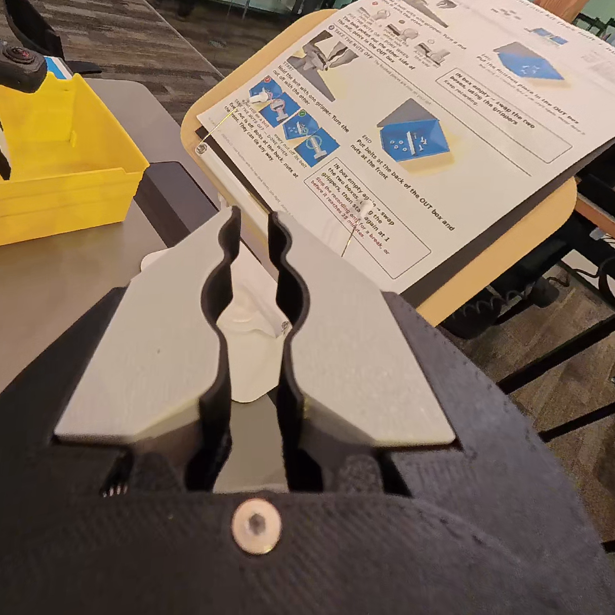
Question: How far from the camera would you say the point at (171, 559) is?
Answer: 4.9 cm

Question: Please determine whether the point at (346, 407) is closer to the camera than the point at (176, 196). Return a boolean.
Answer: true

Question: What's the camera depth reading for the point at (463, 388)?
Answer: 7.9 cm

Question: Give me the depth of the point at (510, 93).
Answer: 36.8 cm

